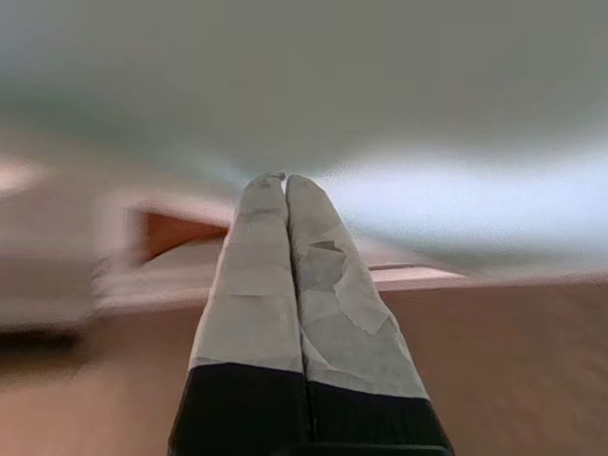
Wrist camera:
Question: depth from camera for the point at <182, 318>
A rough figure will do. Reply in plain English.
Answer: 964 millimetres from the camera.

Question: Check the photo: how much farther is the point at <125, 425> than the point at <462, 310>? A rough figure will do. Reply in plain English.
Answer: Roughly 172 millimetres.

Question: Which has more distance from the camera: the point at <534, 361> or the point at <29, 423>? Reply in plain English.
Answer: The more distant is the point at <29, 423>.

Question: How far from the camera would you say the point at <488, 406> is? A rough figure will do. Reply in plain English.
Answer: Its depth is about 775 millimetres.

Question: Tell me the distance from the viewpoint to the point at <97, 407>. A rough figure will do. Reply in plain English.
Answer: The camera is 1001 millimetres from the point at <97, 407>.

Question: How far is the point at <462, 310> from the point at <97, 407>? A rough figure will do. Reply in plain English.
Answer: approx 702 millimetres

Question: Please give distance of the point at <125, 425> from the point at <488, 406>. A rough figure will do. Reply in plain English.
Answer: About 636 millimetres apart.

